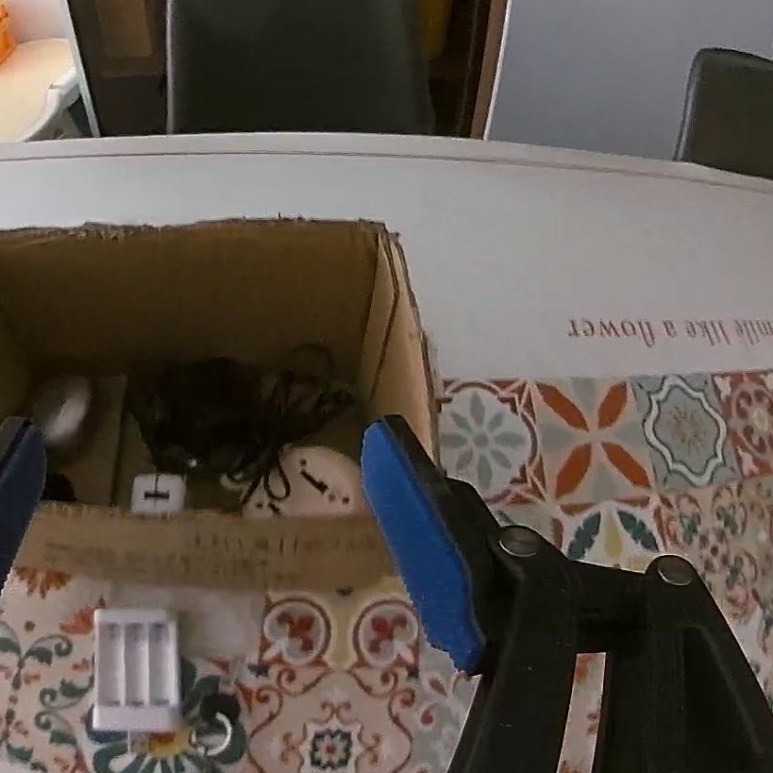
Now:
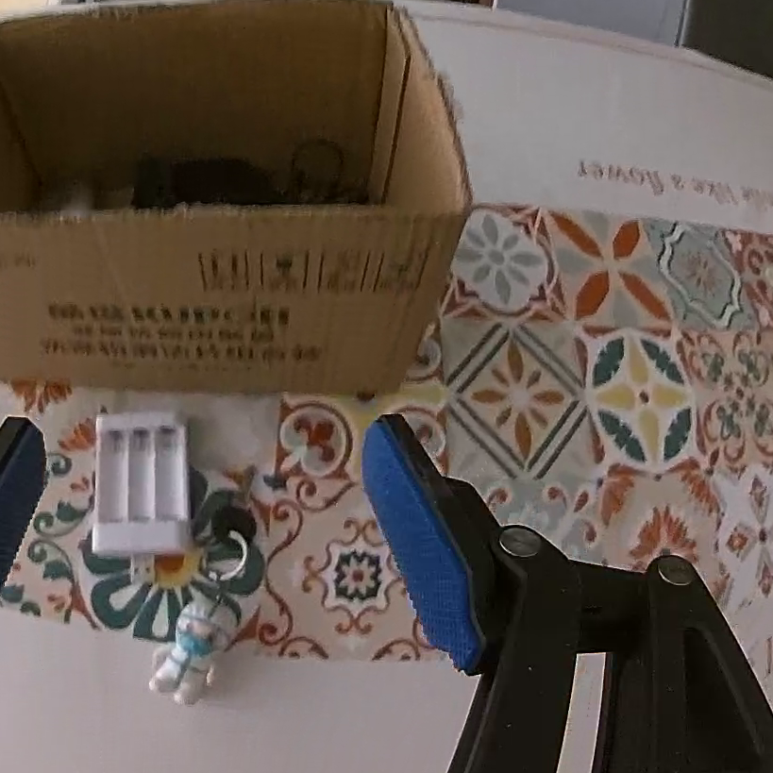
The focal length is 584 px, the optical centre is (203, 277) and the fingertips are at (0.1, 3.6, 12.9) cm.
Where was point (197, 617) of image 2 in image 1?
out of view
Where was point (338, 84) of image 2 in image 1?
[328, 295]
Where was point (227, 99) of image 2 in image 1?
[217, 312]
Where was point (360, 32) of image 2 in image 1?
[350, 254]
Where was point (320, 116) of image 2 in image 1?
[309, 324]
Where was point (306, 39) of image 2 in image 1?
[296, 261]
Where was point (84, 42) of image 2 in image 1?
[73, 261]
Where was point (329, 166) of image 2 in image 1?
[319, 368]
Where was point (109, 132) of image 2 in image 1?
[102, 331]
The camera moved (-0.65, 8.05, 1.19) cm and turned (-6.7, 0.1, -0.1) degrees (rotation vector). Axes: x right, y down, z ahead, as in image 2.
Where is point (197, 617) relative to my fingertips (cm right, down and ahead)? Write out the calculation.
Same point in image 1: out of view, so can't triangulate
Estimated depth ≈ 22.3 cm
Right of the camera ≈ -0.3 cm
Down from the camera ≈ 14.8 cm
Offset = (right, down, depth) − fingertips = (-0.3, 14.8, 22.3) − (0.1, 3.6, 12.9) = (-0.4, 11.2, 9.4) cm
Between the fingers? no
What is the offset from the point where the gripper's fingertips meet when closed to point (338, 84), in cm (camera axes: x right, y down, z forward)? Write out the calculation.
Same point in image 1: (328, 295)
Lens distortion: too large to triangulate
Estimated depth ≈ 30.2 cm
Right of the camera ≈ 7.4 cm
Down from the camera ≈ -10.6 cm
Offset = (right, down, depth) − fingertips = (7.4, -10.6, 30.2) − (0.1, 3.6, 12.9) = (7.3, -14.2, 17.3) cm
Between the fingers? no
